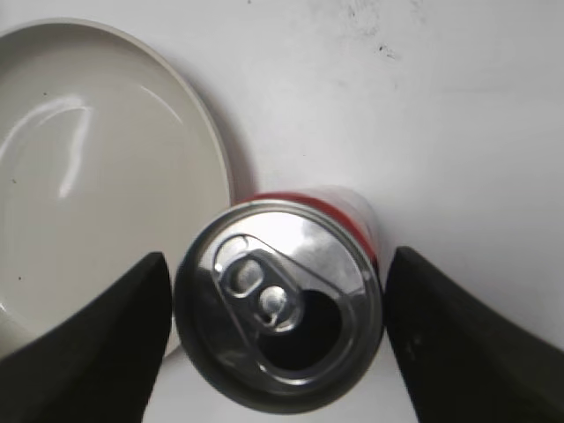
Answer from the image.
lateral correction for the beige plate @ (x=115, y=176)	Left.
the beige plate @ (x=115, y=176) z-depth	0.271 m.
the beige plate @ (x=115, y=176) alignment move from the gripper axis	Left by 0.100 m; down by 0.028 m.
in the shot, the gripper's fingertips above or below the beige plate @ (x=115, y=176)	Below.
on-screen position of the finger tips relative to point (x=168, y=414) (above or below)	Above.
